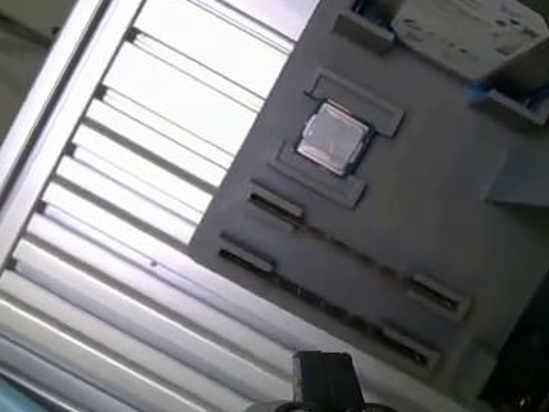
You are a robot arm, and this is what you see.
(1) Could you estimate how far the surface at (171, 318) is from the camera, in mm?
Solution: 372 millimetres, roughly.
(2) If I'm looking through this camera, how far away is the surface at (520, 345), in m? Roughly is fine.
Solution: It's about 0.33 metres away.
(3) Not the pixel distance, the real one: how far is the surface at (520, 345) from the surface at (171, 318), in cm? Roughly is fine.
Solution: 20 centimetres
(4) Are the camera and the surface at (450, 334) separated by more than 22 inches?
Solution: No
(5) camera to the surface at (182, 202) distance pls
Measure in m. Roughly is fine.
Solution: Depth: 0.37 metres.
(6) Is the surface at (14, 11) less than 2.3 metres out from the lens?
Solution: Yes
